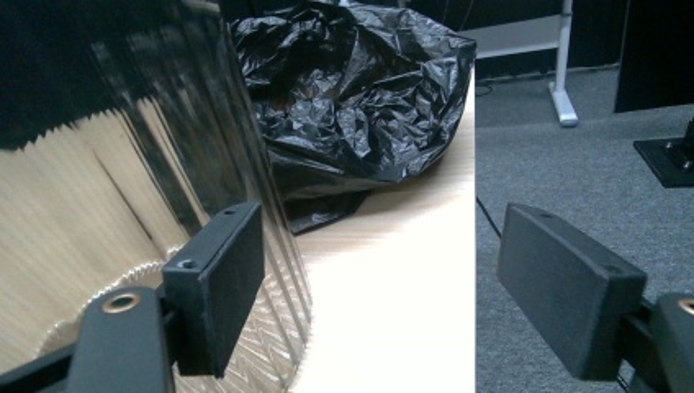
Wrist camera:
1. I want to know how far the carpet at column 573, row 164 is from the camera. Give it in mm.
About 1252 mm.
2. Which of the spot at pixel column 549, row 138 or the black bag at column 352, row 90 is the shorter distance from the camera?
Looks like the black bag at column 352, row 90.
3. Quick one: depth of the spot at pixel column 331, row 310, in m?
It's 0.189 m away.
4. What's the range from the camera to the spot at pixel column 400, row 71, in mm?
About 322 mm from the camera.
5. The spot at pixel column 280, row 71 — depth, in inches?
It's about 14.5 in away.
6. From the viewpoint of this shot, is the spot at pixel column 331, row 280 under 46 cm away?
yes
